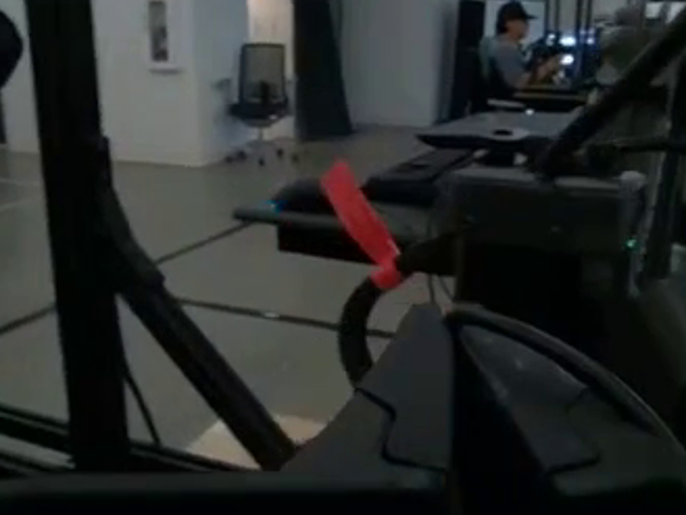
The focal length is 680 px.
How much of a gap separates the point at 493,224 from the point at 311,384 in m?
2.186

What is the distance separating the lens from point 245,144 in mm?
5659

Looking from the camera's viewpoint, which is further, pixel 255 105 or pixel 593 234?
pixel 255 105

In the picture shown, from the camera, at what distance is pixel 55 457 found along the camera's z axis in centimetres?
62.2

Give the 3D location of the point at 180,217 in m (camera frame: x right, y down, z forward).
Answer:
(-0.981, -0.246, 4.177)

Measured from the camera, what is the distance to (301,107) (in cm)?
561.7

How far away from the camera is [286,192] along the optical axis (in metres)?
0.924

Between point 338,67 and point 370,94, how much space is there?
1.683 ft

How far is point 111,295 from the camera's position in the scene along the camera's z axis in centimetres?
48.8

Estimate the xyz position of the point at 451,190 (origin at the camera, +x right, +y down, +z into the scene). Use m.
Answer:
(0.036, -0.022, 0.224)

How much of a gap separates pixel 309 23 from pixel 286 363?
3.750 meters

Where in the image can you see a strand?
[566, 359]

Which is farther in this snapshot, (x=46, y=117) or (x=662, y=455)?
(x=46, y=117)

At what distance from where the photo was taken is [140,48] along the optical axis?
17.020 feet

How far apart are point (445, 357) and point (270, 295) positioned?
9.906 ft

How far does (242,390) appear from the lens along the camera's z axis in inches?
18.48

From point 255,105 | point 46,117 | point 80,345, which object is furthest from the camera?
point 255,105

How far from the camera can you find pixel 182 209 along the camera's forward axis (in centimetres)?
438.6
